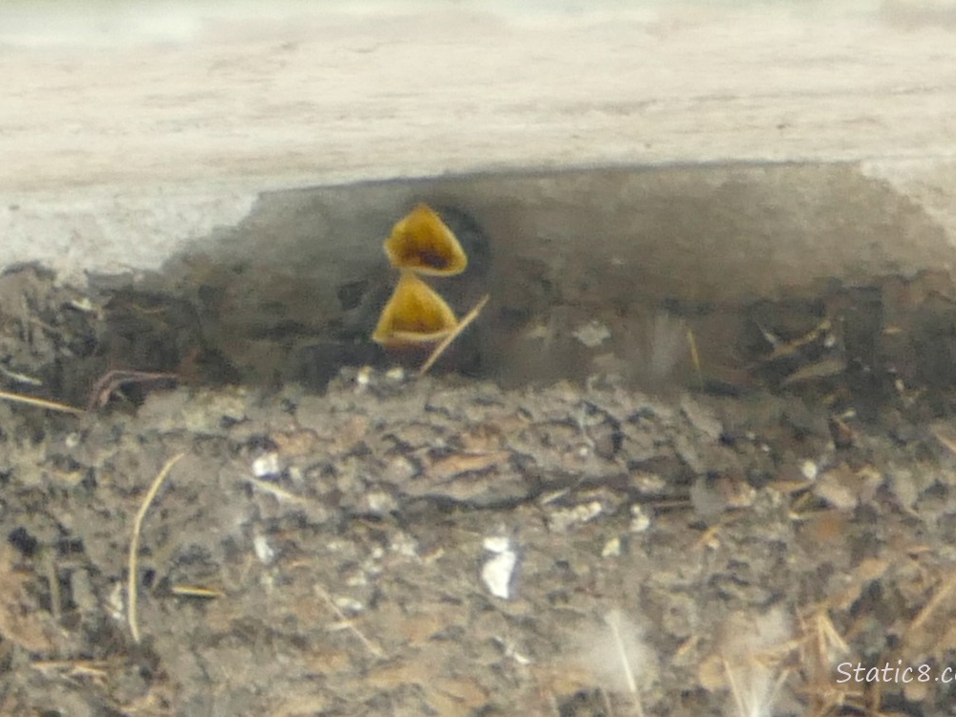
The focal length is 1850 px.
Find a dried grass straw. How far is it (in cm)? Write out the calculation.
Pixel: (135, 546)
Opposite edges: (133, 638), (174, 455)
Apparent span = sqrt((174 - 133)**2 + (638 - 455)**2) = 188 px
True span ~ 3.2 cm
Distance = focal length * true span / apparent span = 1850 * 3.2 / 188 = 31.5 cm
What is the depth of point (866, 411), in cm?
31.3
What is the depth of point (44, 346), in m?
0.333
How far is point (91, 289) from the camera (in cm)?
33.8
